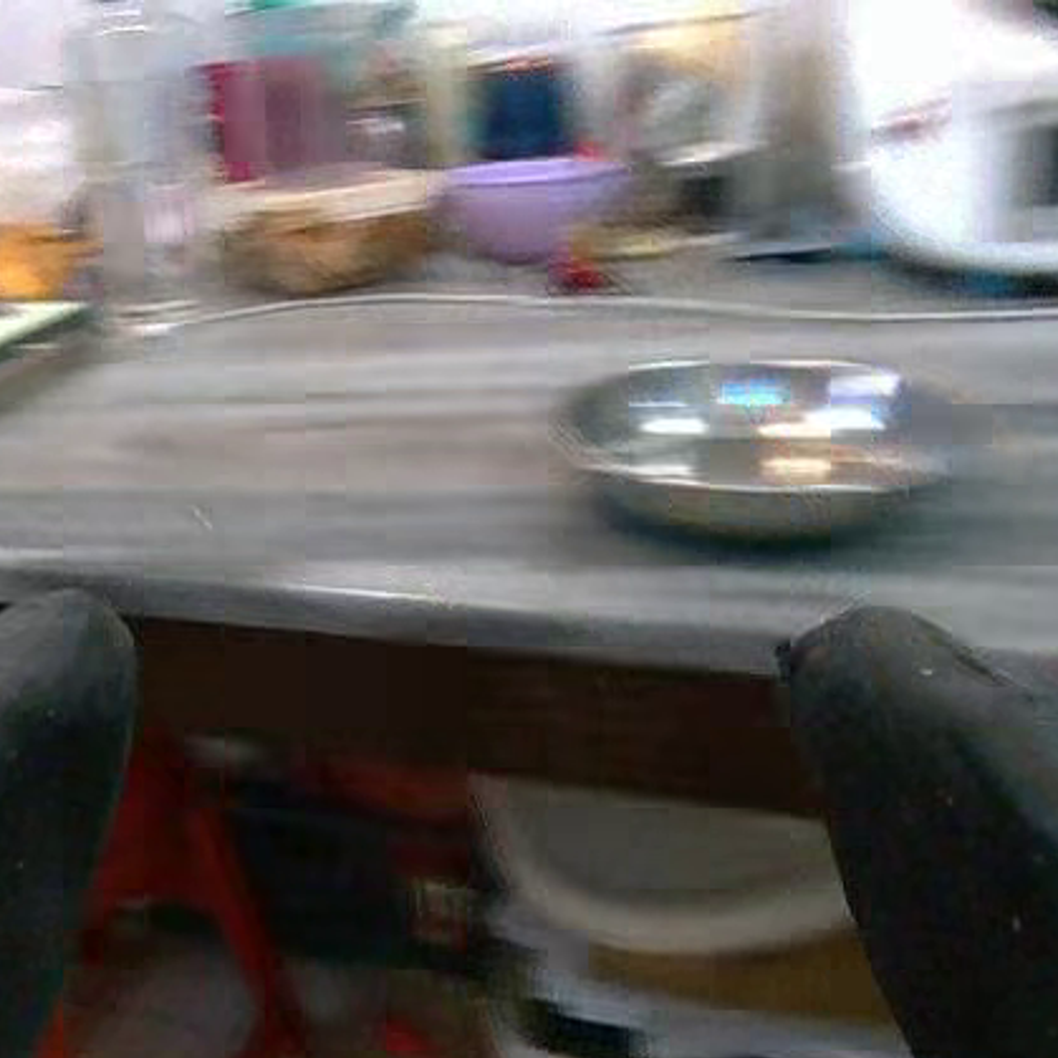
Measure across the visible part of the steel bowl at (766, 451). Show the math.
Physical size ~ 12.0 cm
Edges: (559, 451), (948, 451)
Apparent size = 948 - 559 = 389 px
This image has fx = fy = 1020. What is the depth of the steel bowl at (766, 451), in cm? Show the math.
Distance = focal length * physical size / apparent size = 1020 * 12.0 / 389 = 31.5 cm
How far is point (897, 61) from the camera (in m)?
0.56
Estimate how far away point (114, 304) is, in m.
0.66
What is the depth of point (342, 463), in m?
0.38
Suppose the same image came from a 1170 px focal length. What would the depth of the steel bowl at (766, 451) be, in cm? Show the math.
Distance = focal length * physical size / apparent size = 1170 * 12.0 / 389 = 36.1 cm
